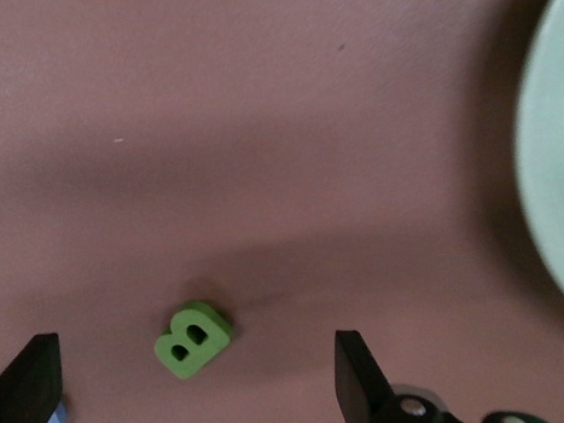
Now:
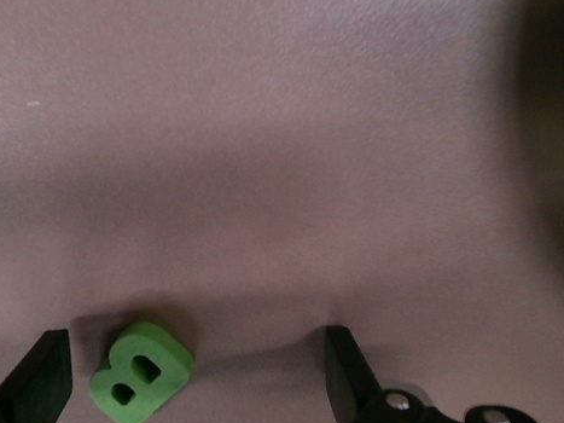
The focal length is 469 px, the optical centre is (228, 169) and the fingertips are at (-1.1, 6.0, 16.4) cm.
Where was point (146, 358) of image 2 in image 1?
[198, 326]
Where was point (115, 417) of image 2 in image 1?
[173, 370]
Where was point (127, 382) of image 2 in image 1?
[183, 344]
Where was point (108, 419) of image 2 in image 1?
[168, 371]
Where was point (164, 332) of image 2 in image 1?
[211, 309]
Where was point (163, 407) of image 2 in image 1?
[210, 362]
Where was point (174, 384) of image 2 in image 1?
[218, 346]
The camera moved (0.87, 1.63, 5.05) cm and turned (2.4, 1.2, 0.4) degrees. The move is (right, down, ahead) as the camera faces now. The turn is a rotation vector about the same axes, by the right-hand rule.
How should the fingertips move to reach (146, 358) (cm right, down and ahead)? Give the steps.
Match in image 1: (198, 326)
Lens distortion: small
With the camera's turn undone = (198, 326) rotated by (-2.4, -1.2, -0.4) degrees = (189, 349)
Disparity in x = 189 - 146 = 43 px
Pixels from centre = 189 - 228 = -39 px
Depth = (focal length * move right - pixels from centre * move ahead) / disparity = (469 * 0.87 - (-39) * 5.05) / 43 = (408.03 - (-196.95)) / 43 = 604.98 / 43 = 14.1 cm
Right of the camera = (x - centre x) * depth / focal length = (146 - 228) * 14.1 / 469 = -2.5 cm
Down from the camera = (y - centre y) * depth / focal length = (358 - 169) * 14.1 / 469 = 5.7 cm
Offset = (right, down, depth) - fingertips = (-2.5, 5.7, 14.1) - (-1.1, 6.0, 16.4) = (-1.4, -0.3, -2.3) cm
Is that point where the fingertips would close? yes
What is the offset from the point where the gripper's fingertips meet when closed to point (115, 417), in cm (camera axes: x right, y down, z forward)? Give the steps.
Match in image 1: (173, 370)
Lens distortion: small
With the camera's turn undone = (173, 370) rotated by (-2.4, -1.2, -0.4) degrees = (163, 395)
Disparity in x = 163 - 115 = 48 px
Pixels from centre = 163 - 228 = -65 px
Depth = (focal length * move right - pixels from centre * move ahead) / disparity = (469 * 0.87 - (-65) * 5.05) / 48 = (408.03 - (-328.25)) / 48 = 736.28 / 48 = 15.3 cm
Right of the camera = (x - centre x) * depth / focal length = (115 - 228) * 15.3 / 469 = -3.7 cm
Down from the camera = (y - centre y) * depth / focal length = (417 - 169) * 15.3 / 469 = 8.1 cm
Offset = (right, down, depth) - fingertips = (-3.7, 8.1, 15.3) - (-1.1, 6.0, 16.4) = (-2.6, 2.1, -1.1) cm
Is that point where the fingertips would close? no
